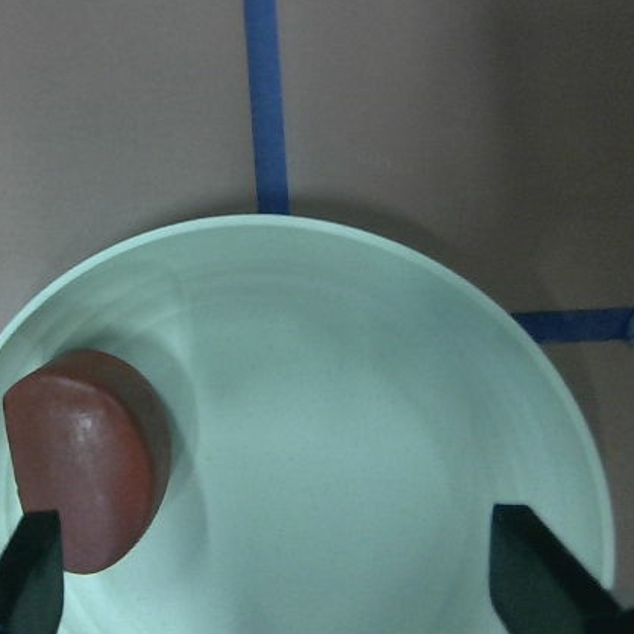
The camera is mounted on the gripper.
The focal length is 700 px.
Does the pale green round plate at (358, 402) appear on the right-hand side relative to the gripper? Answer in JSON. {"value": true}
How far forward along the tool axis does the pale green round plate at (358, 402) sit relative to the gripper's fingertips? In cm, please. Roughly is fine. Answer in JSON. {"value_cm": 6}
